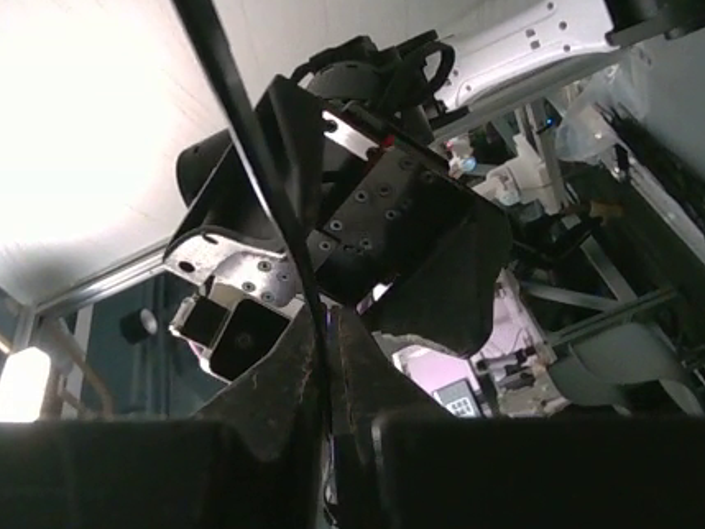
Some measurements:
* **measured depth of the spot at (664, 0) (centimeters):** 41.1
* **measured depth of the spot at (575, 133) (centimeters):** 107.9
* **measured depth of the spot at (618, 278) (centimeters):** 413.5
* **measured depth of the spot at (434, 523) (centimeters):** 3.2
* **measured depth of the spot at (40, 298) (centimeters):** 98.6
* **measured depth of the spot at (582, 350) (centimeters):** 219.6
